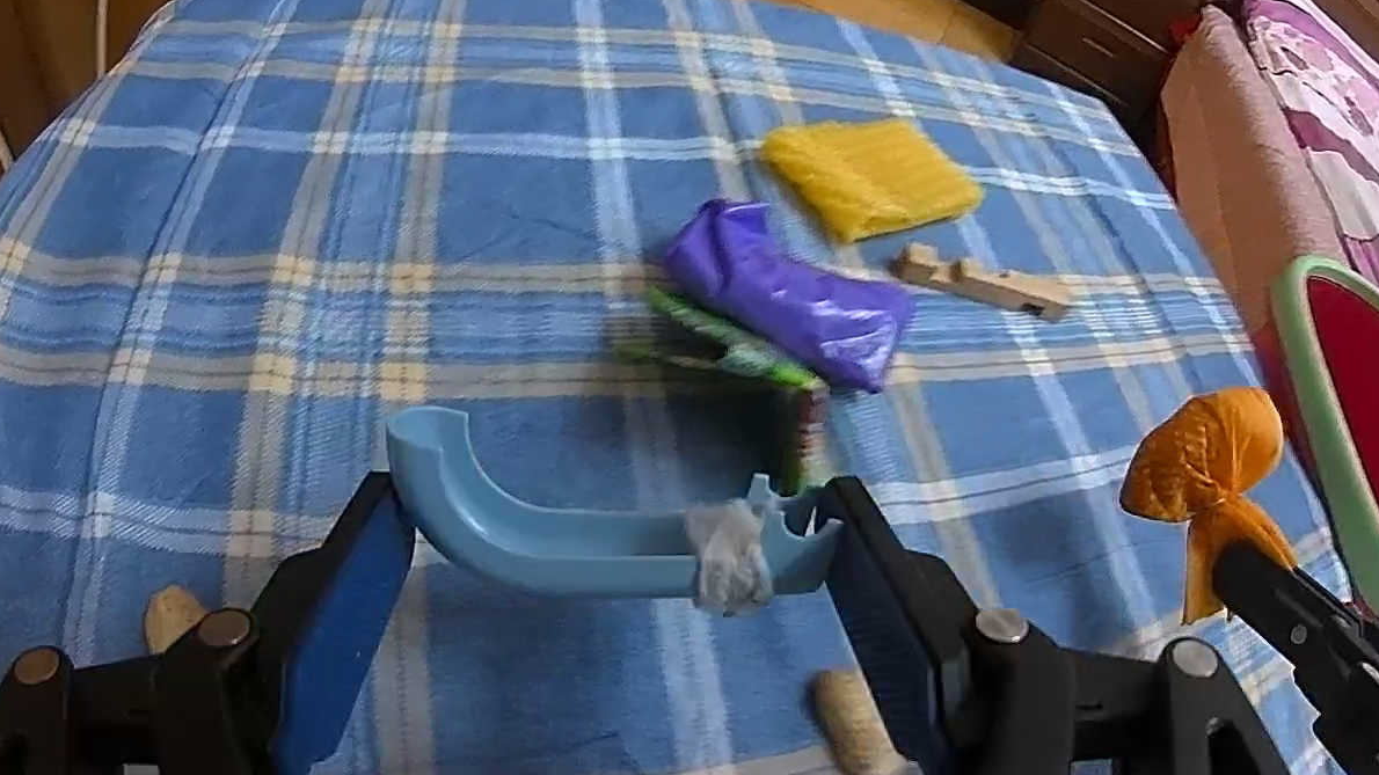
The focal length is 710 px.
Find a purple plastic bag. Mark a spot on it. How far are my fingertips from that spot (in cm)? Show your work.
Where the fingertips would meet: at (619, 485), depth ≈ 13.1 cm
Purple plastic bag: at (839, 324), depth ≈ 20.1 cm
Forward = object depth - fingertip depth = 20.1 - 13.1 = 7.0 cm
Right of the fingertips ≈ 6.4 cm
Down from the fingertips ≈ -2.8 cm
Total distance = sqrt(forward^2 + right^2 + down^2) = sqrt(7.0^2 + 6.4^2 + (-2.8)^2) = 9.9 cm
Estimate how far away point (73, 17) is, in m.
0.639
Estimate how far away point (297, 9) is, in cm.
30.5
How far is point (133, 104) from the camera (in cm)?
23.8
